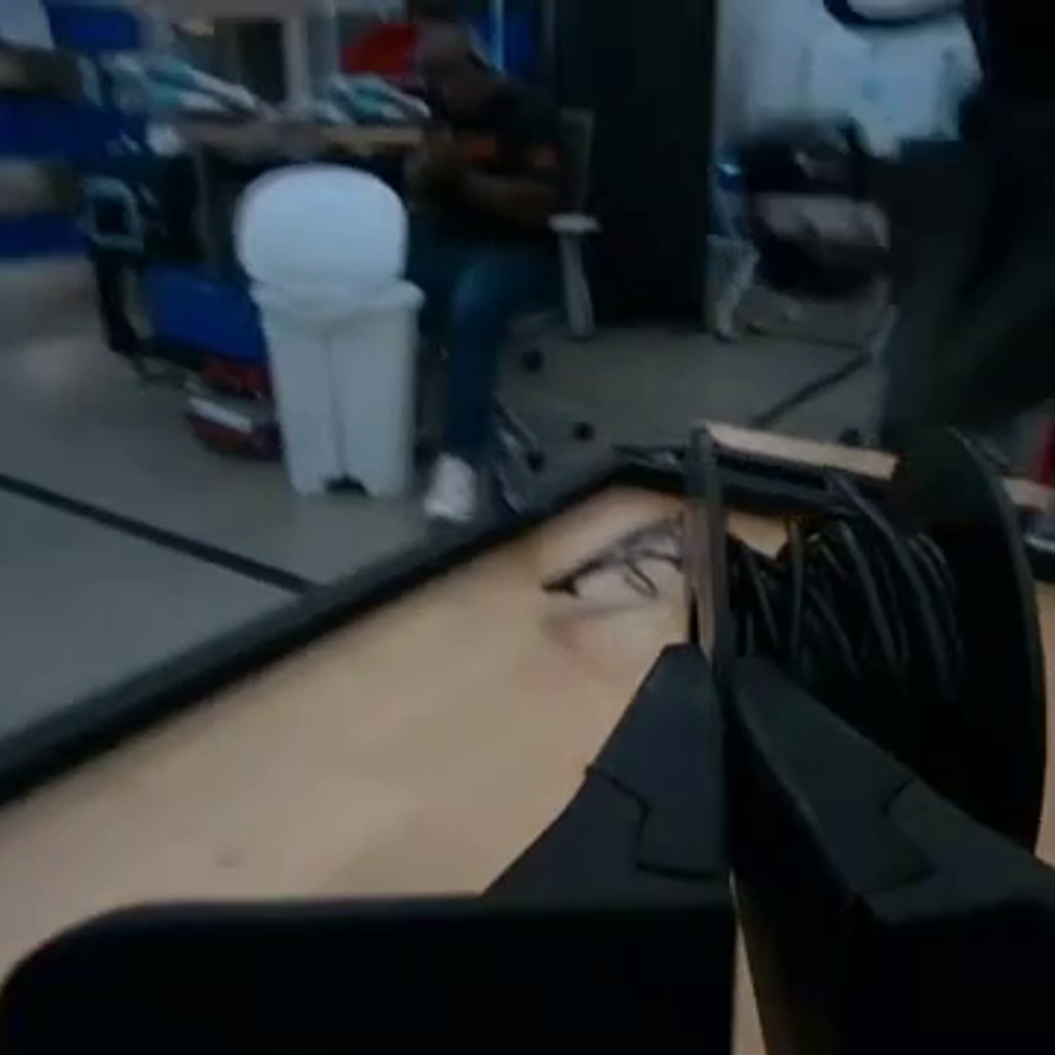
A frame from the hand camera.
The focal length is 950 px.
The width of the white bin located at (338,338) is 0.4 m.
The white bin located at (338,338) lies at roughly 2.6 m from the camera.
